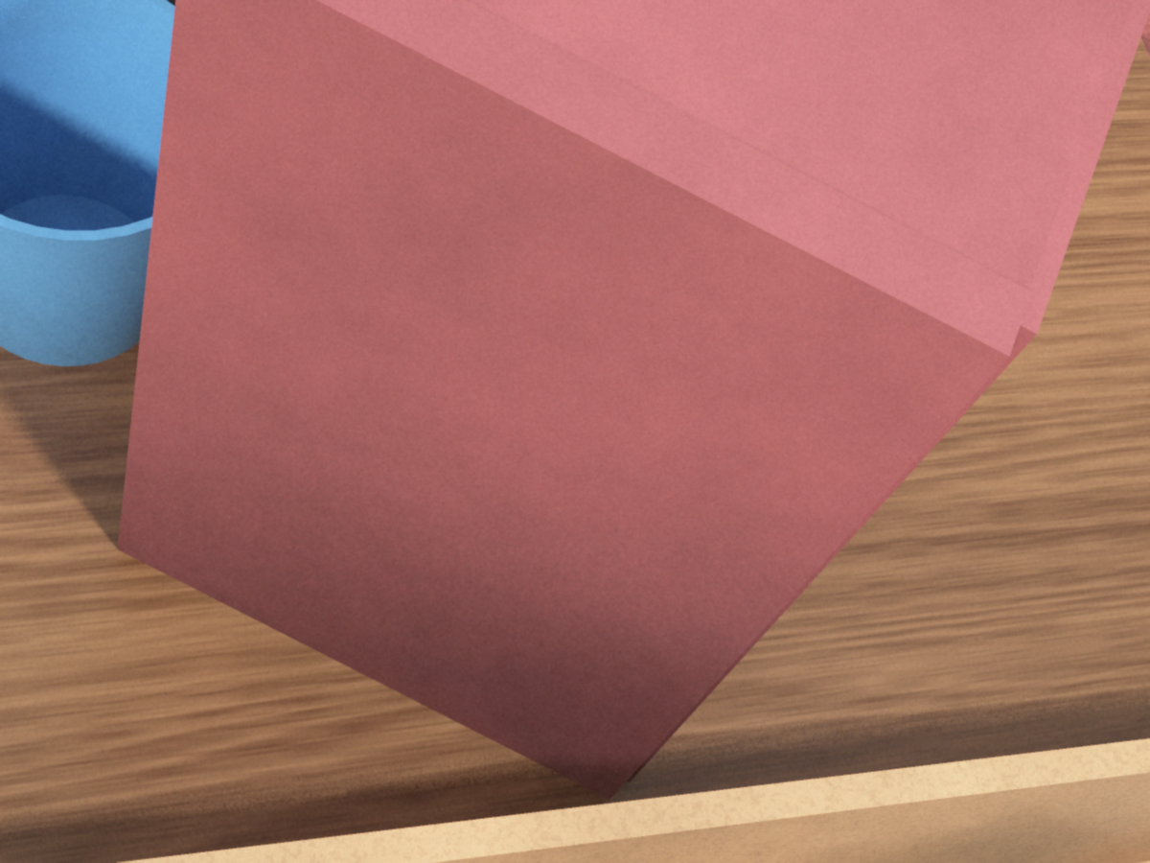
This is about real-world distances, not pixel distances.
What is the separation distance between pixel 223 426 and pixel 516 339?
0.373 feet

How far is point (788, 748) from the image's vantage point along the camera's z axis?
0.597m

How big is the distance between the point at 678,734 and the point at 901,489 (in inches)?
4.87

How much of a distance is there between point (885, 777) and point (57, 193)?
0.326m

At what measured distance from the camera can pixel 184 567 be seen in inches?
22.18

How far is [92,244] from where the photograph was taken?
51.4cm

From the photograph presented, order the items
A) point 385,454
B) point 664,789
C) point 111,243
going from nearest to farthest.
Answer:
1. point 385,454
2. point 111,243
3. point 664,789

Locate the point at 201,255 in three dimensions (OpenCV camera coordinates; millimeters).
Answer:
(-82, -39, 423)

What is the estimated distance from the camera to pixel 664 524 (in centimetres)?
43.6

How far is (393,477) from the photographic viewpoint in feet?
1.538

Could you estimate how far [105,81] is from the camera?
22.81 inches

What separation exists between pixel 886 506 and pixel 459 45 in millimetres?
342

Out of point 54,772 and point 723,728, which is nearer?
point 54,772

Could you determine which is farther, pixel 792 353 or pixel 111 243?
pixel 111 243

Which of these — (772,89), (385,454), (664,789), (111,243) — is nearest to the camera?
(772,89)

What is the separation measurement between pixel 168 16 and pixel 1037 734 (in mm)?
350

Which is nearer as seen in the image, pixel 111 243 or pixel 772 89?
pixel 772 89

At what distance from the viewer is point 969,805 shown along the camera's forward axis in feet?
1.583

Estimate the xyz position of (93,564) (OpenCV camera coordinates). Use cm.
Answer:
(-14.2, 3.9, 56.9)

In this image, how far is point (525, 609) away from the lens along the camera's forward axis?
0.497m

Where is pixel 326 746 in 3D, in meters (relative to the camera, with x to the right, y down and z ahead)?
(-0.072, 0.092, 0.561)

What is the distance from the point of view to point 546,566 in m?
0.474

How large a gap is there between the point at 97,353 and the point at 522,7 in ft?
0.922
